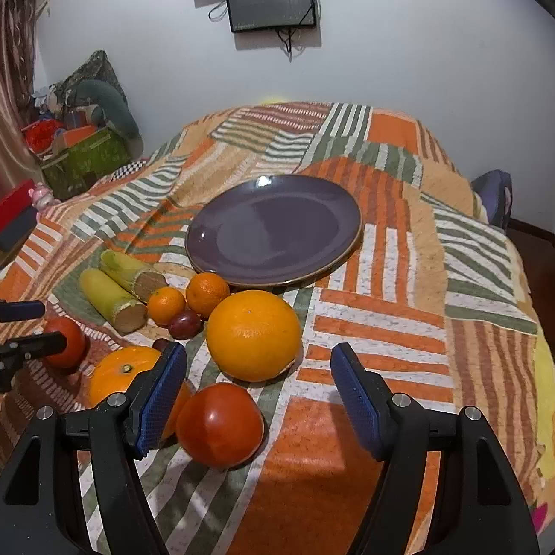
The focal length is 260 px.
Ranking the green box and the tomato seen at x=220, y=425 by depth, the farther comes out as the green box.
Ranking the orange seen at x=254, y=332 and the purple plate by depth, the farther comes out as the purple plate.
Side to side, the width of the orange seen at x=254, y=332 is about 5.9 cm.
